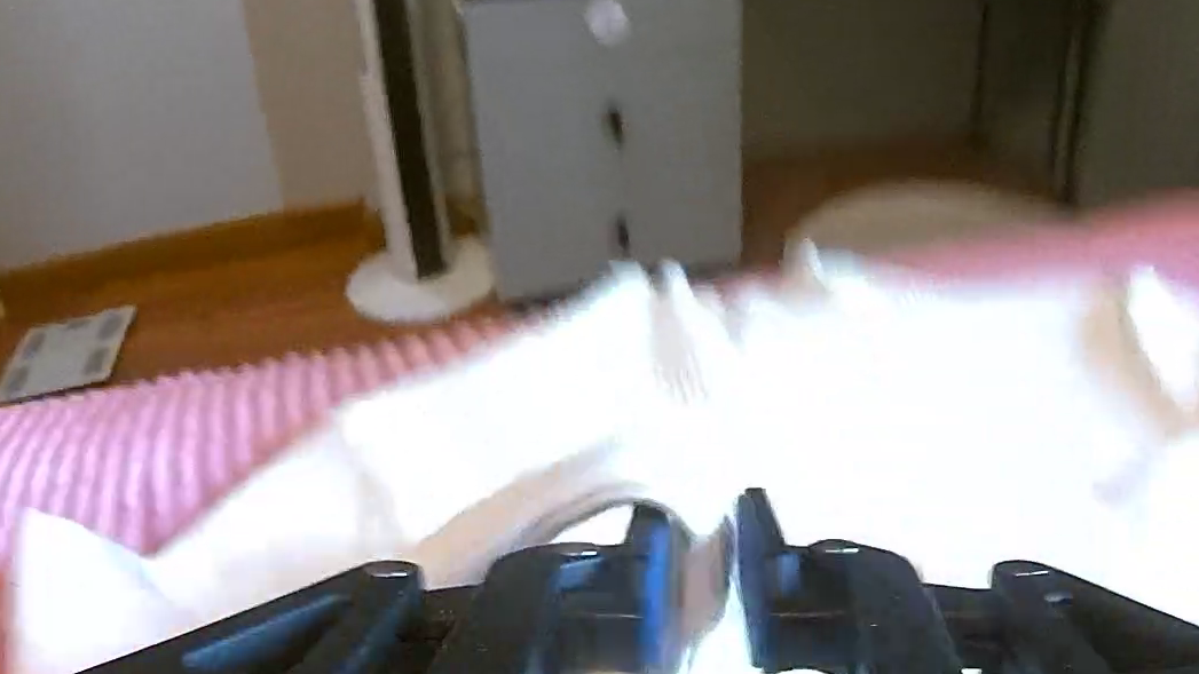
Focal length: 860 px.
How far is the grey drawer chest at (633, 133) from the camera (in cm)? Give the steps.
Physical size ≈ 39.3 cm
Endpoints: (476, 141), (740, 128)
Apparent size = √((740 - 476)² + (141 - 128)²) = 264 px
Depth = focal length × physical size / apparent size = 860 × 39.3 / 264 = 128.0 cm
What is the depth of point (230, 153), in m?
1.498
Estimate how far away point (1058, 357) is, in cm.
34.7
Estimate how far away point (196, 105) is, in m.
1.429
